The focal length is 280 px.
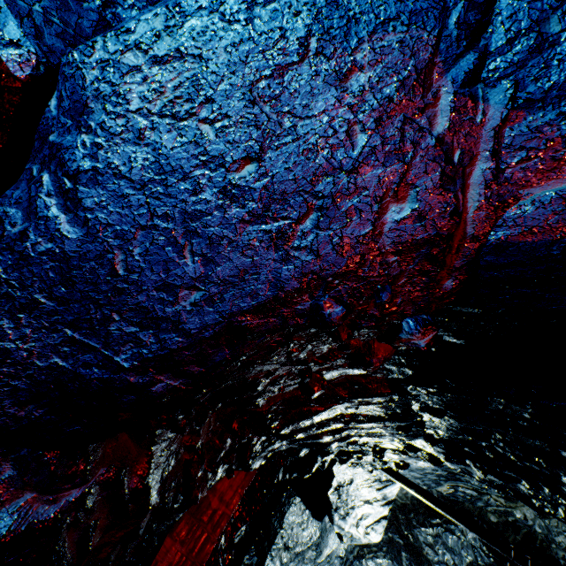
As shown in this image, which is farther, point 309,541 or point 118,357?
point 309,541

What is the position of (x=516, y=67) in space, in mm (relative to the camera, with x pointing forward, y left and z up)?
(1261, -1038, 959)

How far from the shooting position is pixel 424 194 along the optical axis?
138 cm

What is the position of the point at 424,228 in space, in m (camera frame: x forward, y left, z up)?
(1.42, -0.71, 0.27)

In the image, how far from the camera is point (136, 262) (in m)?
1.48

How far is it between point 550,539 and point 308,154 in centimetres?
1248

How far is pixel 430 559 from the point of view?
11039mm

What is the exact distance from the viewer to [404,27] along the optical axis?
1.19 metres

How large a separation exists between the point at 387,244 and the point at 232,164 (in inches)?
34.2

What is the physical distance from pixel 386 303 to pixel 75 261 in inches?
66.7

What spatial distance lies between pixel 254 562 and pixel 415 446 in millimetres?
8711

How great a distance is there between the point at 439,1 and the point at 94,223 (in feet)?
6.04

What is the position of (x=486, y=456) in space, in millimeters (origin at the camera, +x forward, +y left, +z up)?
(3510, -2528, -2155)

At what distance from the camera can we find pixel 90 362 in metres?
1.62

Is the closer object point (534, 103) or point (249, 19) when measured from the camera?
point (249, 19)

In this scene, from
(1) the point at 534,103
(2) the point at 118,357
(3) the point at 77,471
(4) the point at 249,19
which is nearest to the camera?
(4) the point at 249,19

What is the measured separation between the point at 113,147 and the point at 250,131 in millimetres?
652

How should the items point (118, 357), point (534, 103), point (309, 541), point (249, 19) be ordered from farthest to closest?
point (309, 541), point (118, 357), point (534, 103), point (249, 19)

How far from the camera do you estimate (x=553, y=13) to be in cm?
117

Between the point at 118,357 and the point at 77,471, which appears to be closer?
the point at 118,357

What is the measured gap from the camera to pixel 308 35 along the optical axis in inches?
47.1

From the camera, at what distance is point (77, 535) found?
81.5 inches

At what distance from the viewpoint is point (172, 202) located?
140cm
